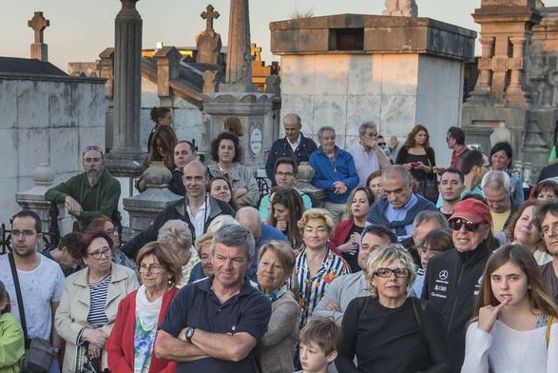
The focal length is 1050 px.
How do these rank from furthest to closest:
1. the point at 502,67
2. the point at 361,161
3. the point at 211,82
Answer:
1. the point at 211,82
2. the point at 502,67
3. the point at 361,161

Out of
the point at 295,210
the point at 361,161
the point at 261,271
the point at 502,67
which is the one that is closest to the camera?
the point at 261,271

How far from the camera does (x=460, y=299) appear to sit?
5395mm

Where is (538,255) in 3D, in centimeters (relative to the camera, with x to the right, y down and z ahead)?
(134, 37, 564)

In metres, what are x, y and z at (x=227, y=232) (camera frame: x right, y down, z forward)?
(-0.24, 0.22, 4.94)

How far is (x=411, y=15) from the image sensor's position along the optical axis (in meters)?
13.9

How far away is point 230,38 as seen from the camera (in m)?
18.9

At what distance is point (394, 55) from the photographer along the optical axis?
12.9m

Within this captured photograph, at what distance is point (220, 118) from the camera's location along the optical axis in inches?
627

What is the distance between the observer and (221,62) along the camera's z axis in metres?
42.5

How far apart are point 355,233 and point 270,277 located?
76.7 inches

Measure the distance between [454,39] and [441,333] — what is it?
369 inches

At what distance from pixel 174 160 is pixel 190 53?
160ft

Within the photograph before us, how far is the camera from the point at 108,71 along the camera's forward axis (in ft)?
103

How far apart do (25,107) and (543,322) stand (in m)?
14.0

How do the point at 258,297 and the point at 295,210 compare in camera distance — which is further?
the point at 295,210

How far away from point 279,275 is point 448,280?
89cm

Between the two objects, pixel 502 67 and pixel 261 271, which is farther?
pixel 502 67

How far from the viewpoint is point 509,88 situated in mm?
20096

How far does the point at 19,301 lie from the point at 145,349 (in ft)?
3.40

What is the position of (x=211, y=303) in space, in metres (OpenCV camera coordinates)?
(-0.32, 0.55, 4.94)

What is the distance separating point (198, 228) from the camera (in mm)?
7189

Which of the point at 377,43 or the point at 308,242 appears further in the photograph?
the point at 377,43
